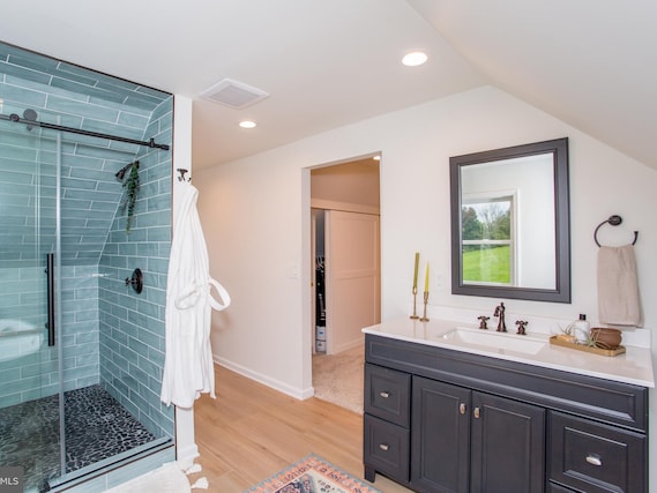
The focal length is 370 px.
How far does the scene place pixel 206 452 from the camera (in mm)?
2589

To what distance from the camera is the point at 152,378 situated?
2.60m

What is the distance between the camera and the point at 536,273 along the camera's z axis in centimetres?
224

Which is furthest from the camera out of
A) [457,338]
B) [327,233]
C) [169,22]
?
[327,233]

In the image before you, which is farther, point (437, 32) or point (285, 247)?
point (285, 247)

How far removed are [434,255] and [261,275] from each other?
1.99 metres

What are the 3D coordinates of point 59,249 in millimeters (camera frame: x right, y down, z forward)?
(-1695, 22, 2252)

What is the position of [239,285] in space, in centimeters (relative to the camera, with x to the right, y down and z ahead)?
(-104, 46, 424)

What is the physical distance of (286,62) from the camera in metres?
2.08

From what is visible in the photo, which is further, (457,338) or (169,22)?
(457,338)

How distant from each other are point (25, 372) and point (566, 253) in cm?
348

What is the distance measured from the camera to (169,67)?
2.11 m

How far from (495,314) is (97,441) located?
2808 millimetres

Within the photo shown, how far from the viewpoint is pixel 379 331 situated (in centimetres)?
225

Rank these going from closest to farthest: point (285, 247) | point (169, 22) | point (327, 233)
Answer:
point (169, 22), point (285, 247), point (327, 233)

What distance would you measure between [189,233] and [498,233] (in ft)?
6.46

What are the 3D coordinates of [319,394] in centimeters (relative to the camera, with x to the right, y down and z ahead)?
(-10, 146, 363)

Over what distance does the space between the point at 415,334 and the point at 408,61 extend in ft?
5.11

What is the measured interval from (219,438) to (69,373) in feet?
5.67

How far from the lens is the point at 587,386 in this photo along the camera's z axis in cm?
158

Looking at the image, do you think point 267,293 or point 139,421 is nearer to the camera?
point 139,421

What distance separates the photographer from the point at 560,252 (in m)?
2.15

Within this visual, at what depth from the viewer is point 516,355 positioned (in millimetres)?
1786
